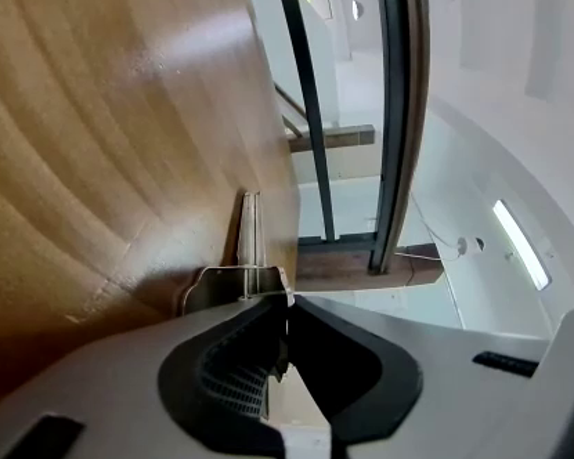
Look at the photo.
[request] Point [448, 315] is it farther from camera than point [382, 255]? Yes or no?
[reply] yes
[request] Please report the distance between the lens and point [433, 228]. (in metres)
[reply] The depth is 2.93 m.
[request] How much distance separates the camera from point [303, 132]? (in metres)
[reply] 1.90 m or so.
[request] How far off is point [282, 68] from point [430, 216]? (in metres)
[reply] 3.12 m or so.
